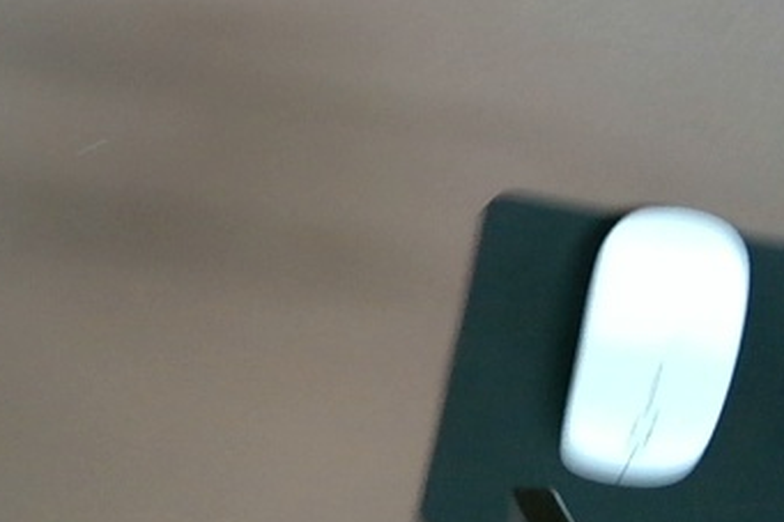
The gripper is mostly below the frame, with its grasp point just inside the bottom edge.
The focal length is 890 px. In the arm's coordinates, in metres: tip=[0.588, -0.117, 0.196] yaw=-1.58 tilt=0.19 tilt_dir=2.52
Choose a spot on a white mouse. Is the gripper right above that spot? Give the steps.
White mouse: pixel (670, 281)
Where the gripper would land: (336, 201)
Gap right in the picture: about 0.128 m
Gap up in the picture: about -0.025 m
Picture right, in the arm's axes = (cos(yaw), sin(yaw)) = (cos(-1.58), sin(-1.58)) = (-0.009, -1.000)
Picture up, in the arm's axes = (-sin(yaw), cos(yaw)) = (1.000, -0.009)
Move = gap right * picture right + gap up * picture up = 0.128 * (-0.009, -1.000) + (-0.025) * (1.000, -0.009) = (-0.026, -0.128) m
New position = tip + move = (0.588, -0.117) + (-0.026, -0.128) = (0.562, -0.245) m
Distance to move = sqrt((-0.026)^2 + (-0.128)^2) = 0.131 m
Lined up (within 0.02 m)? 0.131 >= 0.02, so no
